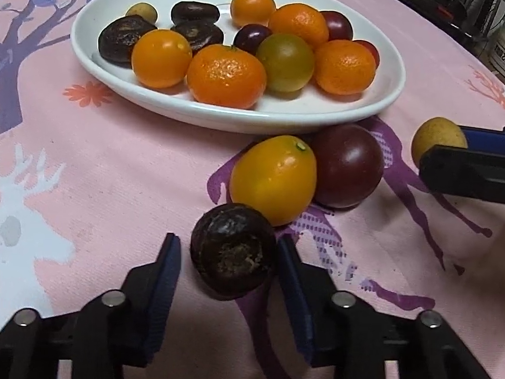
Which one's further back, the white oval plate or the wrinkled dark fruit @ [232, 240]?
The white oval plate.

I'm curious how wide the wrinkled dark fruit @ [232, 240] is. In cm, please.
About 3.2 cm.

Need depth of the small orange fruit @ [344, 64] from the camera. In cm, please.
About 16.9 cm.

